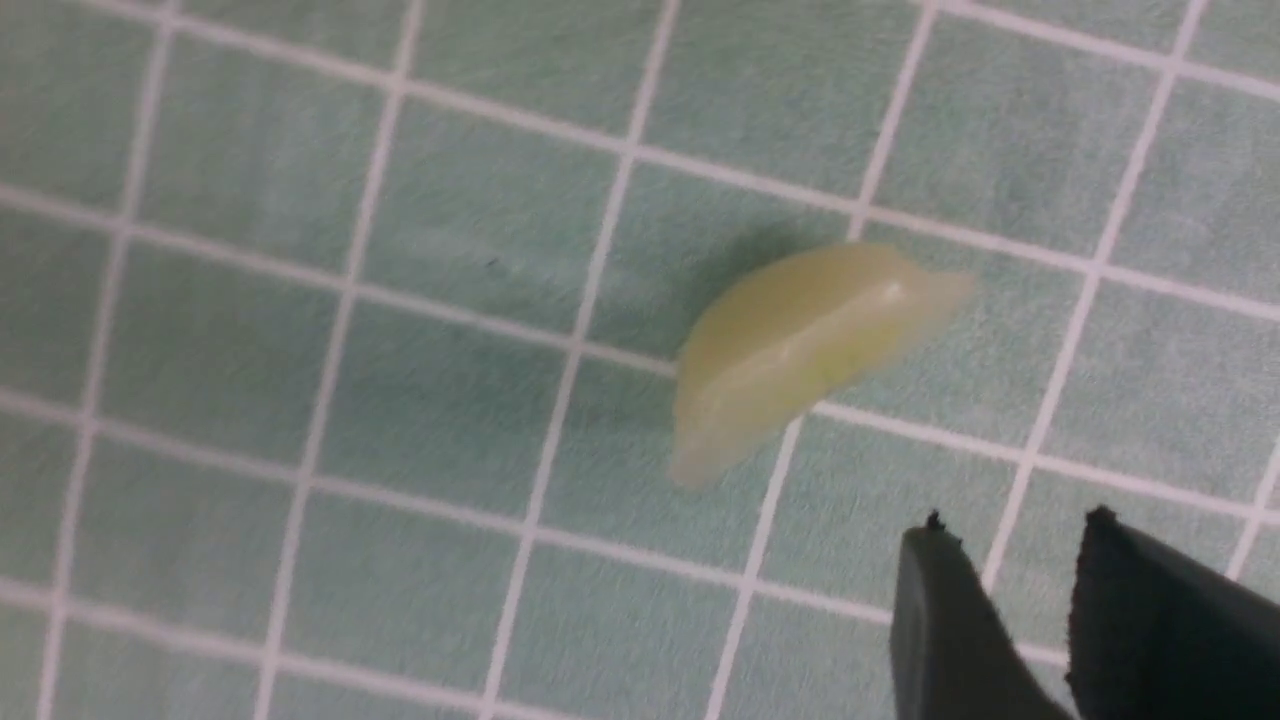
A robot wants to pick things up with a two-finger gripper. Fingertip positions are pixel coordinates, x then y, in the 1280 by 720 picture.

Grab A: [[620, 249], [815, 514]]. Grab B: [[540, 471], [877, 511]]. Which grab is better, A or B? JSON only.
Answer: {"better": "A", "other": "slips"}

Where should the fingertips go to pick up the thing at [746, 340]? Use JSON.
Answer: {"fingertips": [[702, 233], [847, 442]]}

